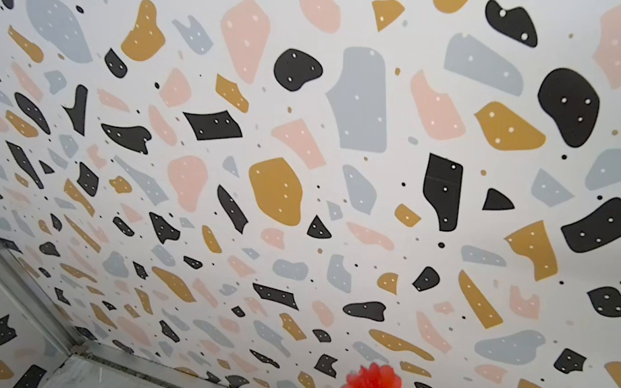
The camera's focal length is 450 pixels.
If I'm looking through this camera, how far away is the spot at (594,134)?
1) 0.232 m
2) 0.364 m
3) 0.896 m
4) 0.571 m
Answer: 1)
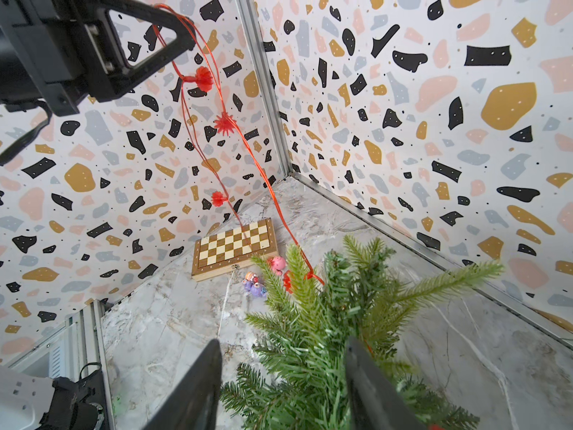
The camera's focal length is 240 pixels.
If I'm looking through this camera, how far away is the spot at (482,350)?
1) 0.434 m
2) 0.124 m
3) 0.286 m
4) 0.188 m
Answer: 1)
